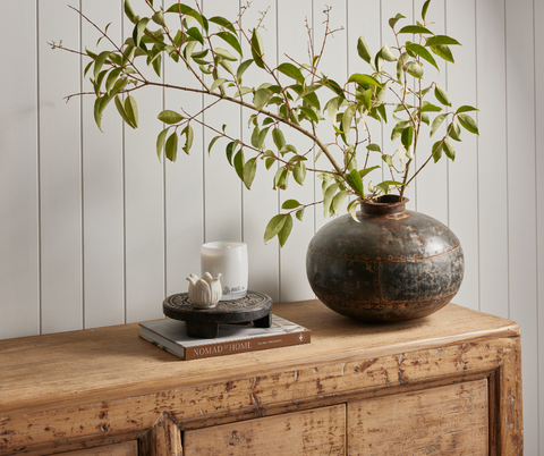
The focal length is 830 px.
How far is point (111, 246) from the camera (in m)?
1.66
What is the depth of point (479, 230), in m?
2.04
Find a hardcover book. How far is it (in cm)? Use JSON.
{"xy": [226, 338], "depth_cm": 147.5}
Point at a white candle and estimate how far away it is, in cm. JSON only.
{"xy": [227, 267], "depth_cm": 157.9}
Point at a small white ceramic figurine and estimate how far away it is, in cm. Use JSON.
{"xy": [205, 290], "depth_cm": 148.3}
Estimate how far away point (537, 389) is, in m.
2.15
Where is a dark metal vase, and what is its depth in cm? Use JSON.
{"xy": [385, 263], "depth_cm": 153.7}
